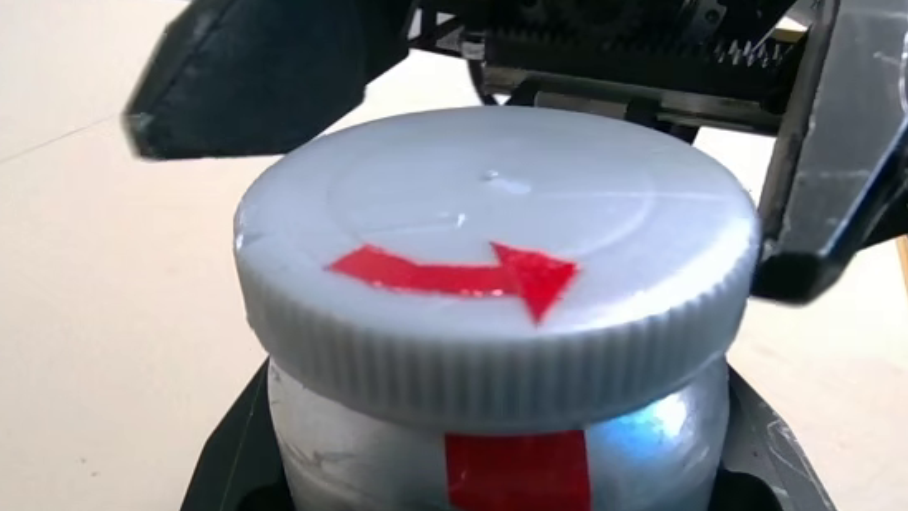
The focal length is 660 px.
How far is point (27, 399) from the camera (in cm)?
27.3
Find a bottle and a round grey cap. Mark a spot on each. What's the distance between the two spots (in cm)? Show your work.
Bottle: at (498, 445), depth ≈ 7.2 cm
Round grey cap: at (498, 273), depth ≈ 7.0 cm
Difference in the image plane ≈ 1.9 cm
Depth difference = 7.2 - 7.0 = 0.2 cm
Straight-line distance = √(difference in the image plane² + depth difference²) = √(1.9² + 0.2²) = 1.9 cm
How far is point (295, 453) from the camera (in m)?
0.08
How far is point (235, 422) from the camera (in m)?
0.10
